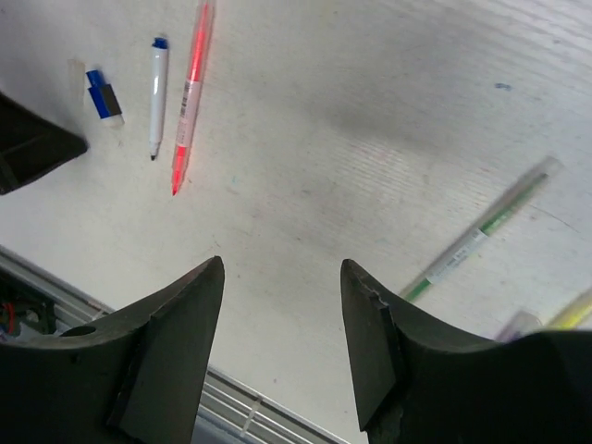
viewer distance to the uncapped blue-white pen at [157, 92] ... 255 mm.
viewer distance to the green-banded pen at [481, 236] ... 225 mm.
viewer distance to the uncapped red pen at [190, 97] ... 250 mm.
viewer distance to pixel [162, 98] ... 257 mm.
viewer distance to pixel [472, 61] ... 186 mm.
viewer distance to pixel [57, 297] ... 434 mm.
